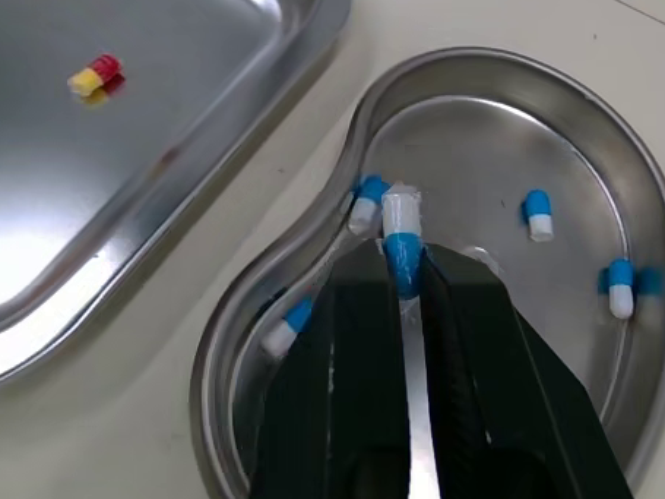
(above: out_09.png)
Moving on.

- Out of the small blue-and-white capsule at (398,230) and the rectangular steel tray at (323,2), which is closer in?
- the small blue-and-white capsule
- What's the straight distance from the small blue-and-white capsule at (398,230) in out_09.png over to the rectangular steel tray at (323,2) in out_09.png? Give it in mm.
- around 120 millimetres
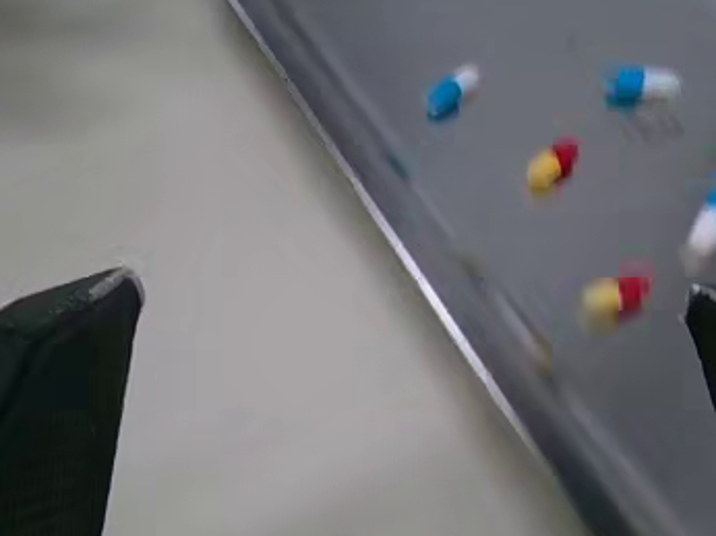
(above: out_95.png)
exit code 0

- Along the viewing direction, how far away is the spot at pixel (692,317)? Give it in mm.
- around 105 millimetres
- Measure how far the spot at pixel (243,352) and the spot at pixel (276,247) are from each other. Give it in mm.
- around 34 millimetres
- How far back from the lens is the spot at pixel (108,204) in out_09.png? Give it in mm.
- around 182 millimetres
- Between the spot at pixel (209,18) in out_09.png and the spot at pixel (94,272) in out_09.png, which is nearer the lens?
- the spot at pixel (94,272) in out_09.png
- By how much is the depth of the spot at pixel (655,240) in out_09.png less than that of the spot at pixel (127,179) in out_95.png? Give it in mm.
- 73 millimetres
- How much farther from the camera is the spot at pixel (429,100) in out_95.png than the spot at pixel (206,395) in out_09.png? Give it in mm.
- 111 millimetres
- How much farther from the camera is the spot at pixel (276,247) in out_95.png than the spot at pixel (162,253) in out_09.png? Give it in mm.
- 57 millimetres
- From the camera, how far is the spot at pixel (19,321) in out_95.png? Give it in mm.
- around 78 millimetres
